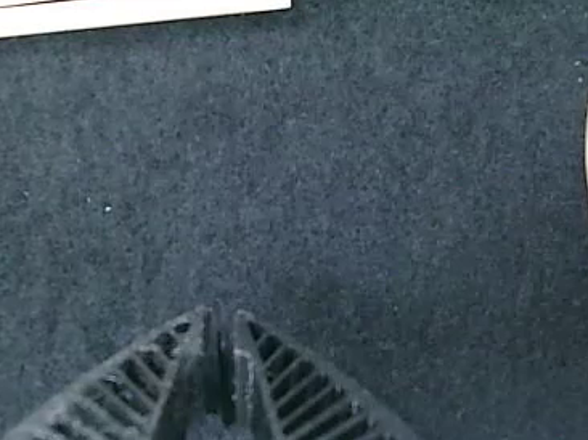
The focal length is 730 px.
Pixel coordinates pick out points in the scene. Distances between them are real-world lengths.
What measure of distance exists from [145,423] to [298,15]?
0.292 feet

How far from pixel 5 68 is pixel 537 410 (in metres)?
0.13

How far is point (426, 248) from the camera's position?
143mm

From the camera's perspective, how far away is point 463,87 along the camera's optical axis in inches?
5.72

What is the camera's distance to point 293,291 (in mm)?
143

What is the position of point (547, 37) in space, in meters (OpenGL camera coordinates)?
(0.050, 0.036, -0.147)

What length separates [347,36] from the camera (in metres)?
0.15

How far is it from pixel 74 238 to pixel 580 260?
3.90 inches

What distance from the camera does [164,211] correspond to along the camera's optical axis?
0.14 m

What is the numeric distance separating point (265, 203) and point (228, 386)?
0.04 metres

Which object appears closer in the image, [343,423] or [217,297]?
[343,423]

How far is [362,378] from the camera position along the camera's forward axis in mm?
140

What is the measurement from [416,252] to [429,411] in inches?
1.19

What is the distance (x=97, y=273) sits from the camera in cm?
14.4

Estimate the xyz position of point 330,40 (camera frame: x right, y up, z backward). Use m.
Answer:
(0.007, 0.036, -0.149)

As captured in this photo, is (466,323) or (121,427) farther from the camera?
(466,323)

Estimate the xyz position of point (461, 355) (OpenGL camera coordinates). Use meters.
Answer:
(0.032, -0.026, -0.141)

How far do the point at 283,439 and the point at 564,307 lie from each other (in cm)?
7.0

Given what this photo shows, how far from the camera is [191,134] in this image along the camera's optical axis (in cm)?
14.7

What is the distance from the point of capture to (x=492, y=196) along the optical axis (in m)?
0.14

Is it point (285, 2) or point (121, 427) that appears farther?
point (285, 2)
